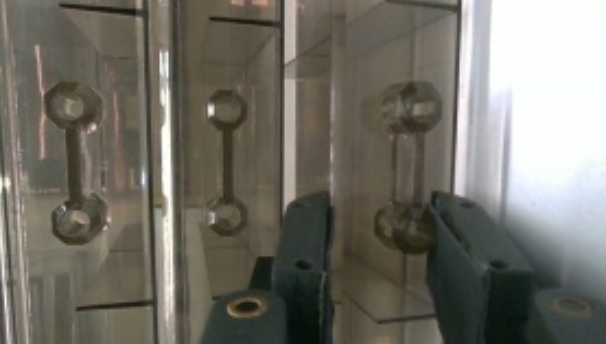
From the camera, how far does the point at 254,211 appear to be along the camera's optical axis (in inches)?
4.82

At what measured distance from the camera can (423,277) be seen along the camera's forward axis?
3.76 inches

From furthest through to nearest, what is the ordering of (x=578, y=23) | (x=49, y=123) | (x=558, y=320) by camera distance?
(x=49, y=123)
(x=578, y=23)
(x=558, y=320)

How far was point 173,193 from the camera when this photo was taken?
120mm

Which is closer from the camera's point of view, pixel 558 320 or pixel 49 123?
pixel 558 320

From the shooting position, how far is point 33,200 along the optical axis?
0.111 metres

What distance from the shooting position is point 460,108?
0.097 metres

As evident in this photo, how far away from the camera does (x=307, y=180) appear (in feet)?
0.332

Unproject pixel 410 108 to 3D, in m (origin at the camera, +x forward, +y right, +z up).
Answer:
(0.091, 0.021, 0.012)

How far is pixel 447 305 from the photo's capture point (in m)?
0.082

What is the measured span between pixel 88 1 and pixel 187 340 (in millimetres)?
83

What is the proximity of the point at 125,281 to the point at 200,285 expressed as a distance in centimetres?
1.8

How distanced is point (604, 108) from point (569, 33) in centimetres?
1.6

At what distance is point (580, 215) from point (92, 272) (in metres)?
0.108

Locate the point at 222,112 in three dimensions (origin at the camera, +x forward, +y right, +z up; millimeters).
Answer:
(116, -19, 14)

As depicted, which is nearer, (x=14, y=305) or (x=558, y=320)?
(x=558, y=320)

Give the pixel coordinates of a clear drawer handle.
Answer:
(408, 167)

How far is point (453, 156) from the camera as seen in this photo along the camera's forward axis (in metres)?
0.098
